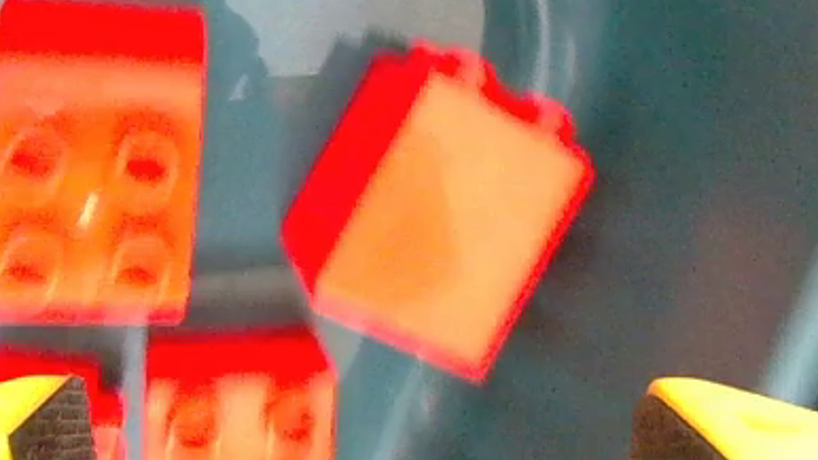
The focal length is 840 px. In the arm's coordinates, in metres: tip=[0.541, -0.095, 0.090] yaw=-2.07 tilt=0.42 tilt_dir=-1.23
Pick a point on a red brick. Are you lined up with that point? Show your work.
Red brick: at (439, 208)
Going straight down, the gripper lands at: (267, 256)
Error right in the picture ~ 0.021 m
Error up in the picture ~ 0.015 m
Picture right, in the arm's axes = (cos(yaw), sin(yaw)) = (cos(-2.07), sin(-2.07)) = (-0.479, -0.878)
Picture up, in the arm's axes = (-sin(yaw), cos(yaw)) = (0.878, -0.479)
Move = error right * picture right + error up * picture up = 0.021 * (-0.479, -0.878) + 0.015 * (0.878, -0.479) = (0.003, -0.026) m
New position = tip + move = (0.541, -0.095) + (0.003, -0.026) = (0.544, -0.121) m
Length of the move = sqrt(0.003**2 + (-0.026)**2) = 0.026 m
Lined up (within 0.02 m)? 0.026 >= 0.02, so no
